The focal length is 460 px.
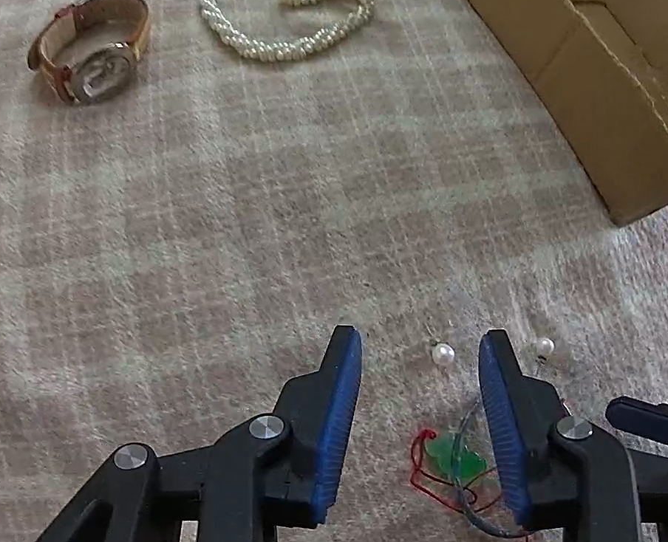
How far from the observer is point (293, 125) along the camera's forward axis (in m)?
0.194

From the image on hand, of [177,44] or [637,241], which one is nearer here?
[177,44]

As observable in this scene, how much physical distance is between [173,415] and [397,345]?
9.0 cm

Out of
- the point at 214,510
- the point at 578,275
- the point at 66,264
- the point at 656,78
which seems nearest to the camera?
the point at 214,510

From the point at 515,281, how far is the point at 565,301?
1.21 inches

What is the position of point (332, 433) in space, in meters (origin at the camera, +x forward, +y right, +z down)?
(0.088, -0.001, 0.033)

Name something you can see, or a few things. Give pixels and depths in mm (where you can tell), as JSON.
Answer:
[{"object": "brown watch", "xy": [94, 55], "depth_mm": 161}, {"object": "pearl necklace", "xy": [282, 10]}]

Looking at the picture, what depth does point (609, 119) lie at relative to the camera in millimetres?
192

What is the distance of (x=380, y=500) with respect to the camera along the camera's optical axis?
15.9 centimetres

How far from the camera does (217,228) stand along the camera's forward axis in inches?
6.90

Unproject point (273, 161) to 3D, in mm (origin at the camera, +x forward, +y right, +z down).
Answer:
(187, -26, -45)

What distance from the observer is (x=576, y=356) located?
0.193m

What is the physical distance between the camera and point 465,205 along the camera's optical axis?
20.1 centimetres

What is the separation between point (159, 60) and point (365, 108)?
104mm

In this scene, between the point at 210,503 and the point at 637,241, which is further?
the point at 637,241

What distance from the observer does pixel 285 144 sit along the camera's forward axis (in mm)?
191

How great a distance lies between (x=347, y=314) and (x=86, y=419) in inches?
4.35

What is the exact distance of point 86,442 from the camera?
0.465ft
